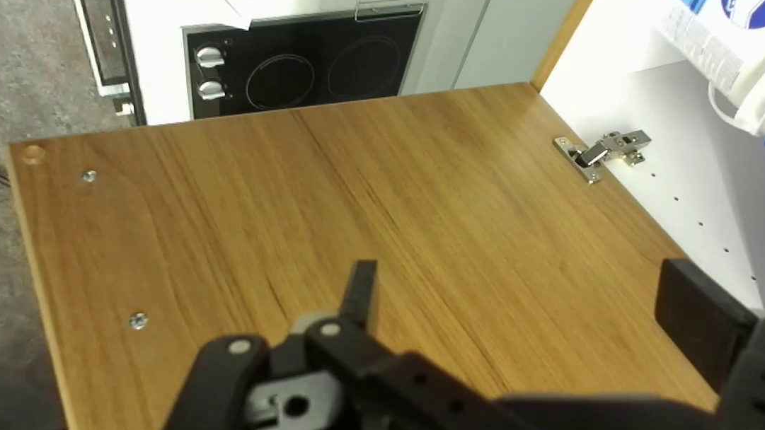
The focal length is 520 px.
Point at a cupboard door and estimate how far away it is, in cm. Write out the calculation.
Position in the image: (383, 199)
Endpoints: (40, 304), (672, 240)
Size in the image = sqrt((672 - 40)^2 + (304 - 240)^2) = 635 px
Actual size ≈ 47.3 cm
Distance = focal length * actual size / size in the image = 520 * 47.3 / 635 = 38.7 cm
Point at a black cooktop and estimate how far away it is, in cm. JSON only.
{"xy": [298, 64], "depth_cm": 111.0}
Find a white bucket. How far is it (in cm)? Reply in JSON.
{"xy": [751, 36], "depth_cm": 41.4}
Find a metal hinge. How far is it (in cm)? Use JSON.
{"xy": [585, 155], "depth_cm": 50.6}
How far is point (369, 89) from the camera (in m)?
1.307
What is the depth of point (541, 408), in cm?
9.4
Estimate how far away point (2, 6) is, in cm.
170.1
